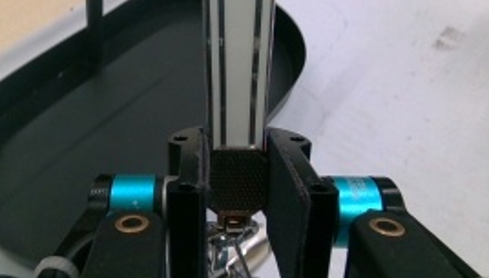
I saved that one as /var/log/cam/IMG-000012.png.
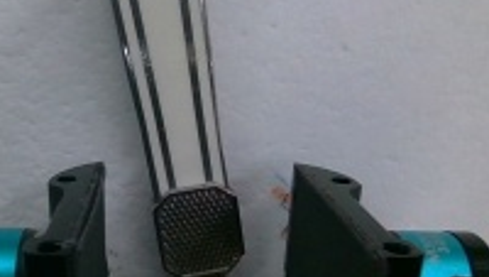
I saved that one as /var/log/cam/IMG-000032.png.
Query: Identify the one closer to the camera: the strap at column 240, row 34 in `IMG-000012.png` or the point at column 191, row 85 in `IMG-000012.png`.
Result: The strap at column 240, row 34 in `IMG-000012.png`
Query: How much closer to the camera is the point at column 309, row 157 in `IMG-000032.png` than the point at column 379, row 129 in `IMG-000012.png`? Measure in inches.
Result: 9.3 inches
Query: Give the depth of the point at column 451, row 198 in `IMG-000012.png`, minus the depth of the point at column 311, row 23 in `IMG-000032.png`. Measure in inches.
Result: 8.4 inches
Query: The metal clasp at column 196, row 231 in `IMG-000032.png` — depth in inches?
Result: 4.0 inches
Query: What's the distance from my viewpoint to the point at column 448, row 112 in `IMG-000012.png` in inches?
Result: 15.1 inches
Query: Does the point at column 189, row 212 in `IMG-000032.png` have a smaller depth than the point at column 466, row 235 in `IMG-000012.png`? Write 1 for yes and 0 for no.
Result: 1
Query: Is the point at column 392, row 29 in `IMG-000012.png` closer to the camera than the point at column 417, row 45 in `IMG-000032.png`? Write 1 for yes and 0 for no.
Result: 0
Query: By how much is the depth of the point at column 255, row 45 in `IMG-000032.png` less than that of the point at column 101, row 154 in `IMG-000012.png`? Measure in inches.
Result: 6.3 inches
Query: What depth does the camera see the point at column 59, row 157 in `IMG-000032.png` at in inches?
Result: 4.2 inches
